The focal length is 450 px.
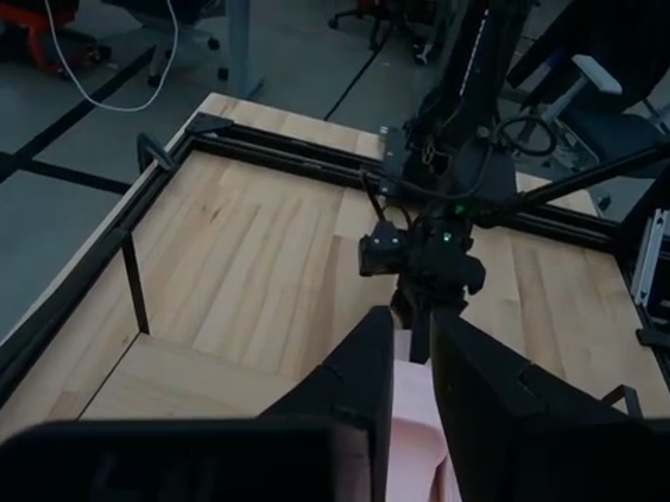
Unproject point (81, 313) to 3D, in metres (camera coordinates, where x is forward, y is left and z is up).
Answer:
(0.506, 0.271, -0.067)

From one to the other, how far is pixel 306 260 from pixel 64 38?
8.758ft

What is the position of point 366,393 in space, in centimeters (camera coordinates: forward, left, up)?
(6.5, -0.5, -2.1)

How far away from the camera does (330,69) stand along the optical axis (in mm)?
3115

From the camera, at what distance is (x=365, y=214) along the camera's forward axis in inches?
27.75

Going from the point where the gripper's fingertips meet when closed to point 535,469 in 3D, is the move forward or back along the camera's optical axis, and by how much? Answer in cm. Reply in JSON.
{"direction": "back", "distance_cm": 5.5}

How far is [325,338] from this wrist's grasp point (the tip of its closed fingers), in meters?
0.430

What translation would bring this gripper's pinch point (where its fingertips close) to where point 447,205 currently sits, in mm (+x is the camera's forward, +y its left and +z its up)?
(325, -90, 64)

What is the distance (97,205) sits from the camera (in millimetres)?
1880

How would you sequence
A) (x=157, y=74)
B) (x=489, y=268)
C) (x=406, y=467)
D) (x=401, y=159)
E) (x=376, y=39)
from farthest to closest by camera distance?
(x=376, y=39) > (x=157, y=74) > (x=401, y=159) > (x=489, y=268) > (x=406, y=467)

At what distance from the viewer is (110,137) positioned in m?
2.218

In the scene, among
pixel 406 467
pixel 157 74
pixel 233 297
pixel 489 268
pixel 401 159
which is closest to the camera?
pixel 406 467

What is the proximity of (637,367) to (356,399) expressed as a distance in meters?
0.668

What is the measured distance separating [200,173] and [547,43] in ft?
6.375

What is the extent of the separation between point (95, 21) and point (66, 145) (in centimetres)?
121.6

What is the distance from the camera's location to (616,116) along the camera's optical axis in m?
2.080

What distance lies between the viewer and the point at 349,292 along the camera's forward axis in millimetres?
588

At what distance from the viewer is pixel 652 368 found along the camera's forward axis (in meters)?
0.577

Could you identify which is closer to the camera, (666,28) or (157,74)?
(666,28)

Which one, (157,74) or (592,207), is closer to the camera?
(592,207)

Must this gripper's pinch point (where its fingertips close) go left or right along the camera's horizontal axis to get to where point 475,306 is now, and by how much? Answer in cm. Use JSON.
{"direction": "right", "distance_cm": 17.3}

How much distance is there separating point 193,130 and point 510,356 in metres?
0.756

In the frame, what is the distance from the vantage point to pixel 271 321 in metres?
0.536

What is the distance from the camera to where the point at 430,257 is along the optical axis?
399 mm

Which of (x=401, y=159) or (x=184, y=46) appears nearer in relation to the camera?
(x=401, y=159)

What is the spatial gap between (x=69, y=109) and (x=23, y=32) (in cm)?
58.5

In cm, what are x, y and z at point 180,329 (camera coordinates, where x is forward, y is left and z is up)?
(50.7, 16.8, -8.6)
